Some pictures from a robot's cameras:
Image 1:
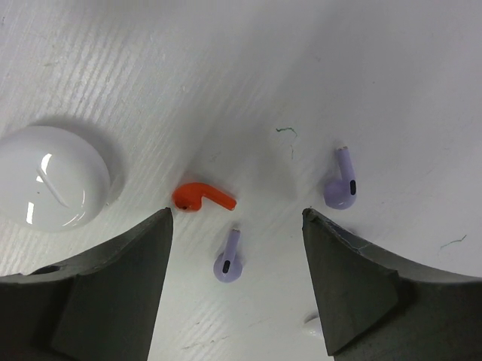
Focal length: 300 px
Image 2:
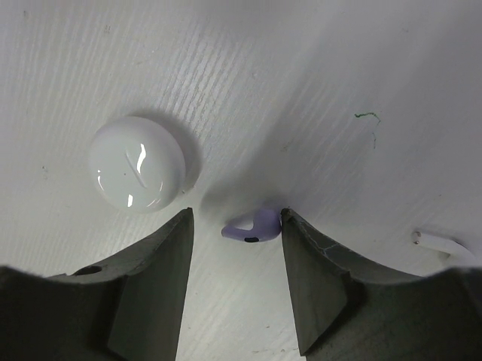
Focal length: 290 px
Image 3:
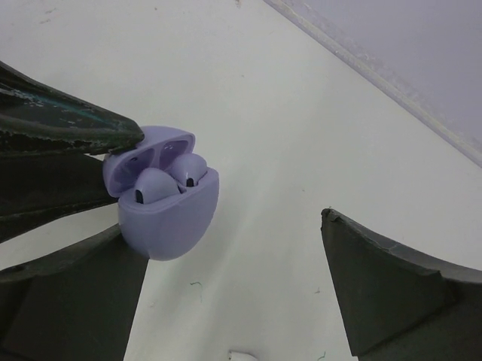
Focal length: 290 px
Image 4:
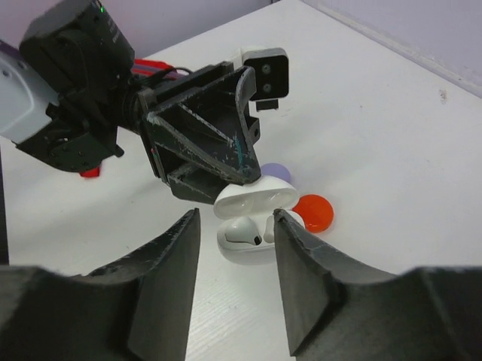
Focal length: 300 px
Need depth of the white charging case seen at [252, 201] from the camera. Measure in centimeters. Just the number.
16.1
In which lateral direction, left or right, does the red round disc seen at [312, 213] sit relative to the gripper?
right
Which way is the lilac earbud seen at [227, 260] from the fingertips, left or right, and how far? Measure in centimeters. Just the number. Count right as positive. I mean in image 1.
-0.5
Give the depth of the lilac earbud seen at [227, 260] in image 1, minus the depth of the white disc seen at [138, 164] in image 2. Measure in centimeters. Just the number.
2.2
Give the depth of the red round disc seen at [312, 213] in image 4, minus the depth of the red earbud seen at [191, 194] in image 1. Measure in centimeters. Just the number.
19.8
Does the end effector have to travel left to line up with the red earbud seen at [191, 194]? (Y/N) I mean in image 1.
Y.
